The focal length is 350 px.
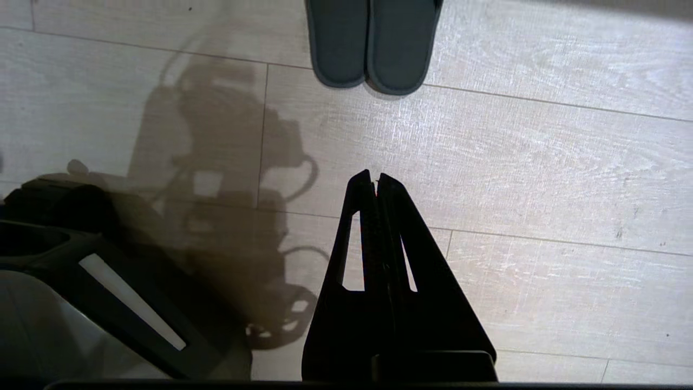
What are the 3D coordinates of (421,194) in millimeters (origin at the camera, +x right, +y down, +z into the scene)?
(104, -1, 492)

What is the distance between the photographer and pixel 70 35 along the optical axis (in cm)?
42.7

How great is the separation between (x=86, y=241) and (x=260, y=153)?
22.5 centimetres

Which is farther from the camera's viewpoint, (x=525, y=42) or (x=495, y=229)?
(x=495, y=229)

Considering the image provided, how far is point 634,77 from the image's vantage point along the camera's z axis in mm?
459

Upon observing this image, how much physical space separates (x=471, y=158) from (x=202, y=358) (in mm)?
401

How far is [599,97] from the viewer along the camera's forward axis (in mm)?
464

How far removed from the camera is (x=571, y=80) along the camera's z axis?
45.8 cm

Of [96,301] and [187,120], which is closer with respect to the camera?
[96,301]

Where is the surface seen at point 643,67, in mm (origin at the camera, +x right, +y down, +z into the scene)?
(393, -168, 456)

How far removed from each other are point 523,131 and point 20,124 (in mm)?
666

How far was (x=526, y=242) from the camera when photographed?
514 millimetres

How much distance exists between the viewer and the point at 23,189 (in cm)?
37.7

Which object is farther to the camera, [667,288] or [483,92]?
[667,288]

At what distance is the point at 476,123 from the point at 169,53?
0.406 m

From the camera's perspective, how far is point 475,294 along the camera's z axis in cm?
53.3

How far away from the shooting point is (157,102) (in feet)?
1.477
